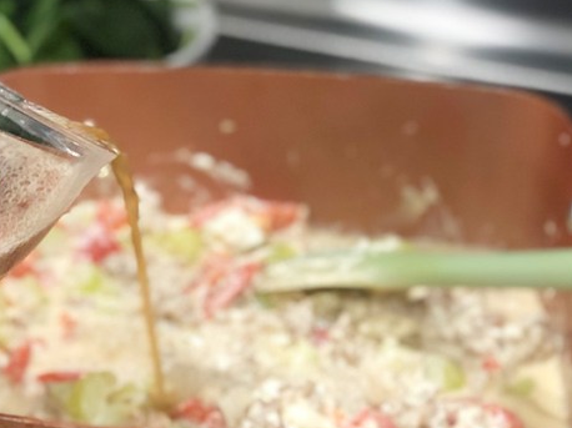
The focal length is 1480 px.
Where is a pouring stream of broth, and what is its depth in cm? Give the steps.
Pixel: (138, 251)
Edges: (100, 127), (166, 402)
Apparent size = sqrt((166 - 100)^2 + (402 - 127)^2) = 283 px
True size: about 8.7 cm
Depth = focal length * true size / apparent size = 1480 * 8.7 / 283 = 45.5 cm
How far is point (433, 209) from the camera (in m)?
0.612
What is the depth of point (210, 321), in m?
0.577
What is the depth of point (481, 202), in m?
0.596
